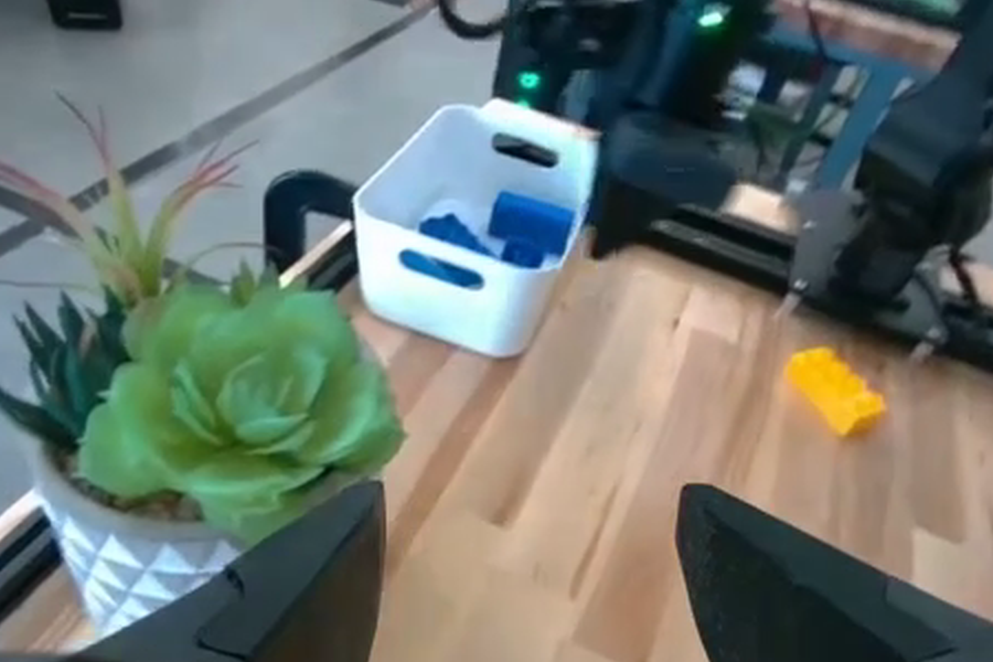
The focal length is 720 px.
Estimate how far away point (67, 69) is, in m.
2.600
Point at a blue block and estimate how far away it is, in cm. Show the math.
Location: (530, 221)
Edge pixels: (492, 211), (570, 235)
Apparent size = sqrt((570 - 492)^2 + (235 - 211)^2) = 82 px
Physical size ≈ 6.5 cm
Depth = focal length * physical size / apparent size = 720 * 6.5 / 82 = 57.1 cm
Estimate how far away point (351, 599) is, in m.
0.086
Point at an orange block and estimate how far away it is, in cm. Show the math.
Location: (850, 407)
Edge pixels: (798, 354), (870, 425)
Apparent size = sqrt((870 - 798)^2 + (425 - 354)^2) = 101 px
Physical size ≈ 7.0 cm
Depth = focal length * physical size / apparent size = 720 * 7.0 / 101 = 49.9 cm
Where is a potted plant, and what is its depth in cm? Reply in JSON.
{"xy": [206, 413], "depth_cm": 22.0}
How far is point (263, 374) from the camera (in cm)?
23.5
